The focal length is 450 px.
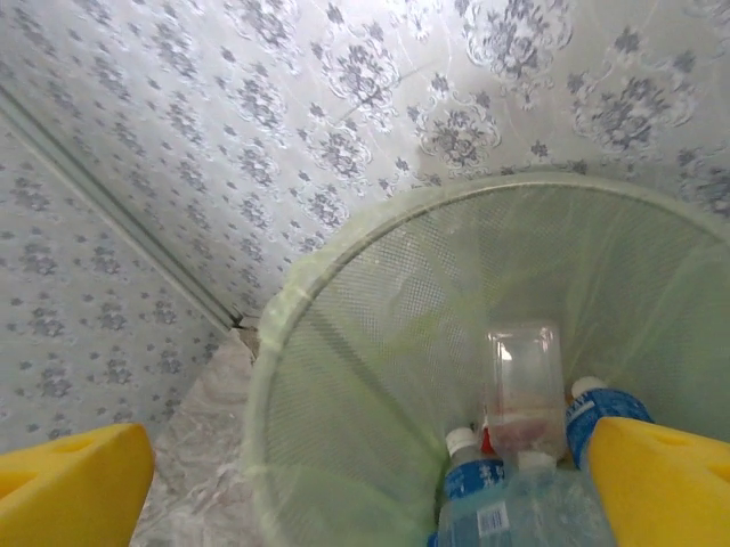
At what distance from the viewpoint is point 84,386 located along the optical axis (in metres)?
0.650

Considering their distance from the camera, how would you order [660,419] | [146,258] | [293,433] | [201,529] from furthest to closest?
[146,258], [201,529], [660,419], [293,433]

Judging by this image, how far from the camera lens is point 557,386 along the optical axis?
0.341 m

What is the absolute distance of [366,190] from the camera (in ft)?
1.422

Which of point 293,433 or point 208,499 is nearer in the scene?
point 293,433

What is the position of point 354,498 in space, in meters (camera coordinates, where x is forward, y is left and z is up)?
(0.278, 0.008, -0.141)

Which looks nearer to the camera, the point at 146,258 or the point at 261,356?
the point at 261,356

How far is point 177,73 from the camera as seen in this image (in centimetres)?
41.5

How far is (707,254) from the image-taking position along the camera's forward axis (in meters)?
0.217

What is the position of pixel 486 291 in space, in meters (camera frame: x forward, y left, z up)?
(0.348, -0.094, -0.013)

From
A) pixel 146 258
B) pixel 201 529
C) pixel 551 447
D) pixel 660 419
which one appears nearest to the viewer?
pixel 660 419

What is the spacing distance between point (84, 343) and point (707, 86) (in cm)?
75.5

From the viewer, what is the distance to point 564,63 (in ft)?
0.888

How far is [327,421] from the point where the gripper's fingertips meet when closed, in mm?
210

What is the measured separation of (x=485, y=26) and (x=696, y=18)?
109 mm

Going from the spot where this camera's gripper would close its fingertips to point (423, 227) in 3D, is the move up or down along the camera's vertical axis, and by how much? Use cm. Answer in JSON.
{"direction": "up", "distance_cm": 6.8}

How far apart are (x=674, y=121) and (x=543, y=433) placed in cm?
24.2

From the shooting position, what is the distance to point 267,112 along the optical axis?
1.332ft

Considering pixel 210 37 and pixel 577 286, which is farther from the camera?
pixel 210 37

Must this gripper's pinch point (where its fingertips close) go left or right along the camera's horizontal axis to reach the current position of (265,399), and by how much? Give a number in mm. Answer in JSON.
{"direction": "left", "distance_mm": 60}

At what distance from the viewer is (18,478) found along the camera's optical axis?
0.070m

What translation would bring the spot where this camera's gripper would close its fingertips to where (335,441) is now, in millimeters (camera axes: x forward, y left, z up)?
(196, 21, -74)

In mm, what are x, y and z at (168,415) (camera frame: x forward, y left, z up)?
(759, 340, -242)

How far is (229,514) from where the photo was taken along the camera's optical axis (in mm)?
546

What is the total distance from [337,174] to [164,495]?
1.652ft

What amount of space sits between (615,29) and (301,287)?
0.241 meters

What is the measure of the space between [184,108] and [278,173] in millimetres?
114
